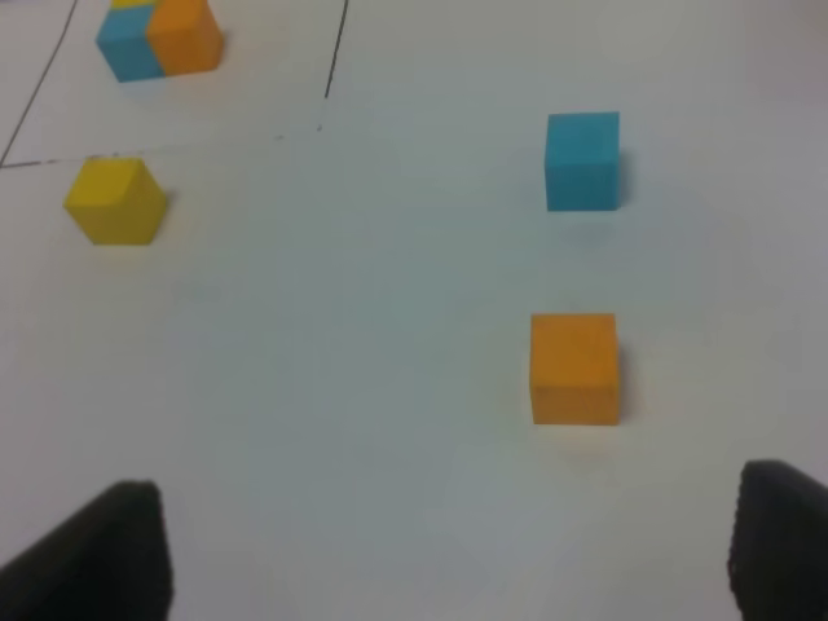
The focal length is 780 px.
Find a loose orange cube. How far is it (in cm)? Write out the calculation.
Pixel: (576, 369)
Endpoints: (574, 315), (574, 424)
Span in pixels = 424 - 315 = 109 px
Real span: about 5.3 cm
Distance from the camera = focal length * real span / span in pixels = 780 * 5.3 / 109 = 37.9 cm
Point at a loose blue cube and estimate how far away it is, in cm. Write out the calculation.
Pixel: (584, 161)
Endpoints: (582, 113), (582, 210)
Span in pixels = 210 - 113 = 97 px
Real span: about 5.6 cm
Distance from the camera = focal length * real span / span in pixels = 780 * 5.6 / 97 = 45.0 cm
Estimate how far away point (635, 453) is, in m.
0.369
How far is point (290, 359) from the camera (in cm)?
43.6
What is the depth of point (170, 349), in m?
0.454
